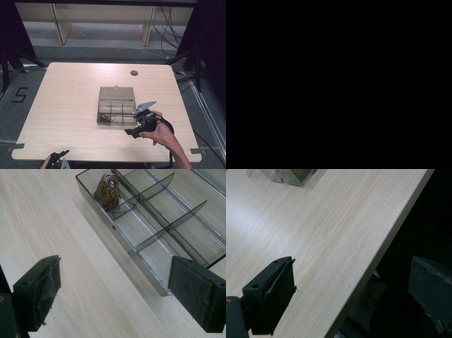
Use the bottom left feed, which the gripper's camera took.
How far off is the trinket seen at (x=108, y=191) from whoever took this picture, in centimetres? 20.7 cm
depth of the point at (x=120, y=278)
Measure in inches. 7.7 in
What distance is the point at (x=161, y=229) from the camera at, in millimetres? 190 mm
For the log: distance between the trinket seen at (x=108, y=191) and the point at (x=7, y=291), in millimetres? 265 mm
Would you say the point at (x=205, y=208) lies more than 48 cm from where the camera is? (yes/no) no
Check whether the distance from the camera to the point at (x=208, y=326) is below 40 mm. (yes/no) no
